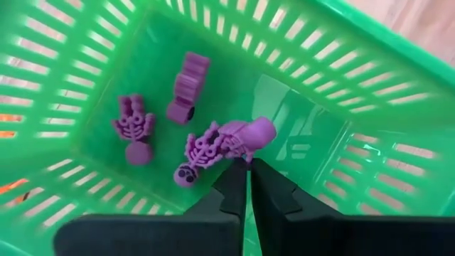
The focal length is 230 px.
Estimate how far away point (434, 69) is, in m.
0.066
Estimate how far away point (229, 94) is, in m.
0.118
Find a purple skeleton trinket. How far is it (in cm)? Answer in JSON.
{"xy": [133, 126], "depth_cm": 11.2}
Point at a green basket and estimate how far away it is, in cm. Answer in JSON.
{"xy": [313, 70], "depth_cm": 9.6}
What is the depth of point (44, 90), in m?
0.095
